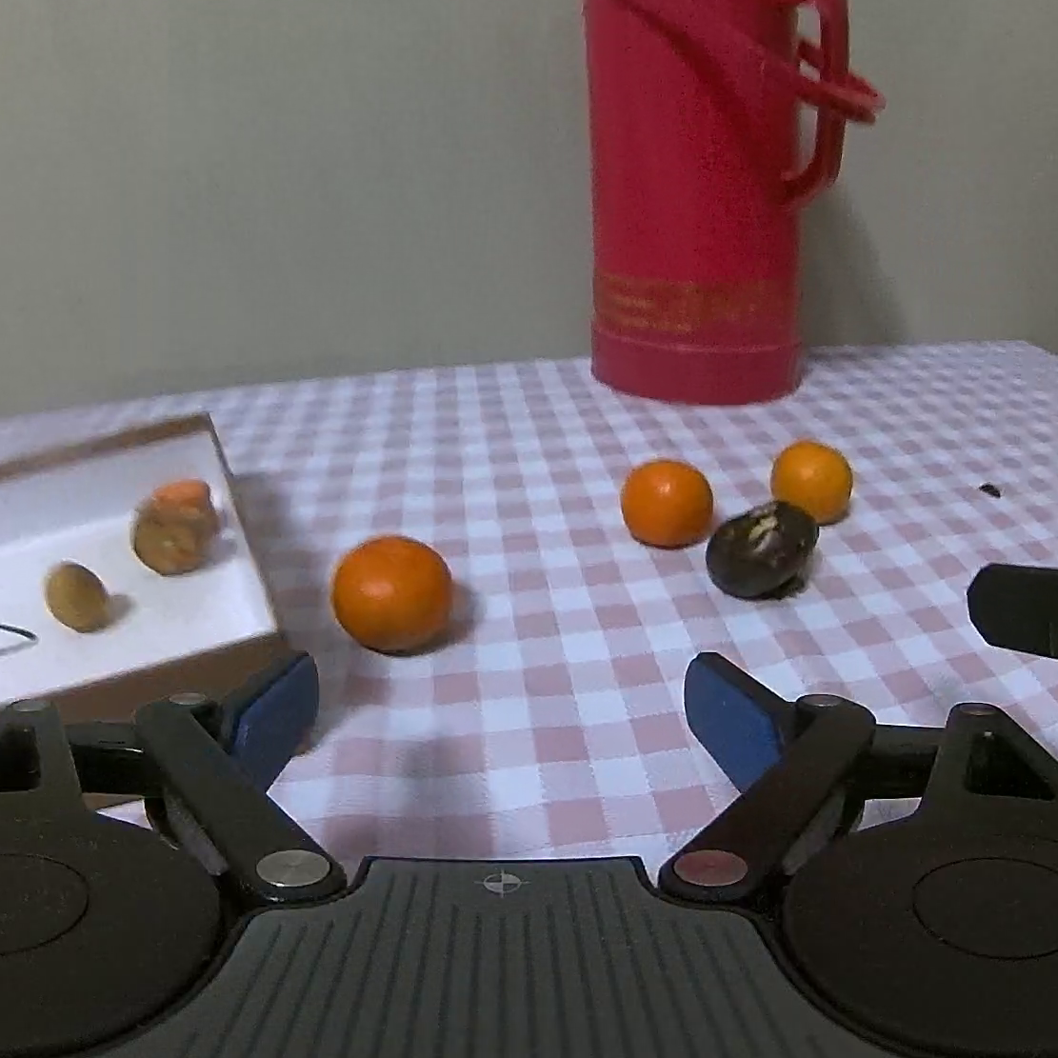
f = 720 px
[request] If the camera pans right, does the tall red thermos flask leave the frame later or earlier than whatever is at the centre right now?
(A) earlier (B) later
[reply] (B) later
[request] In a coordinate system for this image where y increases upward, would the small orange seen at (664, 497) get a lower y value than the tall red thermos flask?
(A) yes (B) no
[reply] (A) yes
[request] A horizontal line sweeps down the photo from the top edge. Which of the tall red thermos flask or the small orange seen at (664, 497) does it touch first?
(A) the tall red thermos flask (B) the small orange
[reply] (A) the tall red thermos flask
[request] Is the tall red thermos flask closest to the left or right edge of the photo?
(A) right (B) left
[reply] (A) right
